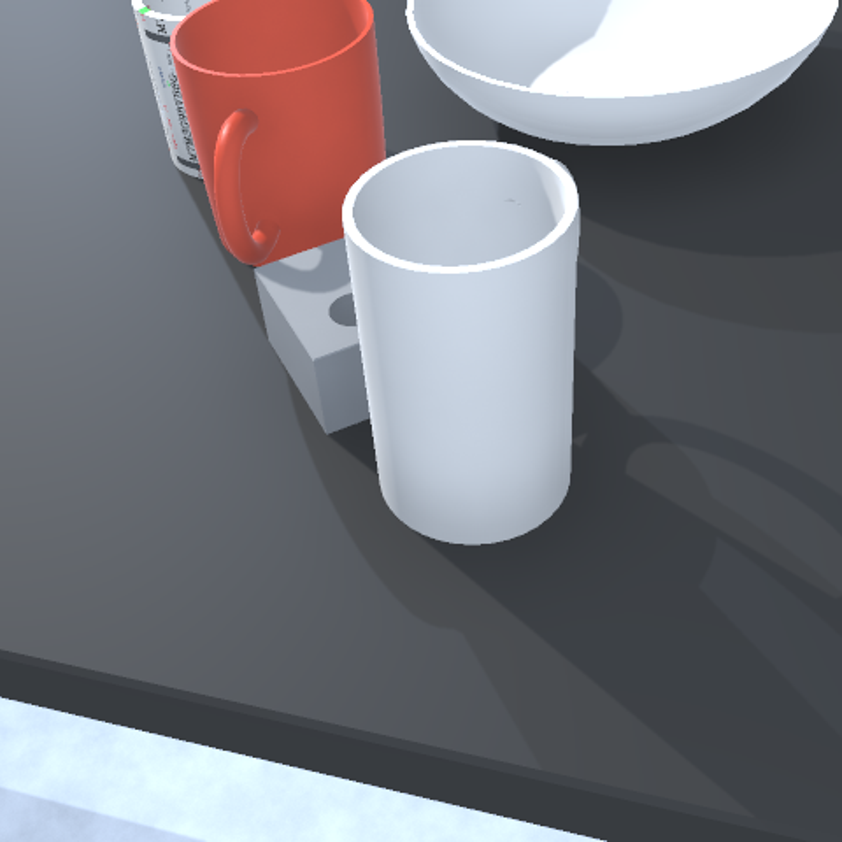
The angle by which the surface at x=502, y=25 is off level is 40°.
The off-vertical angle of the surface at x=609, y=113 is 23°.
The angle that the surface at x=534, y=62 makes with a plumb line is 82°.
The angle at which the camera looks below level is 44°.
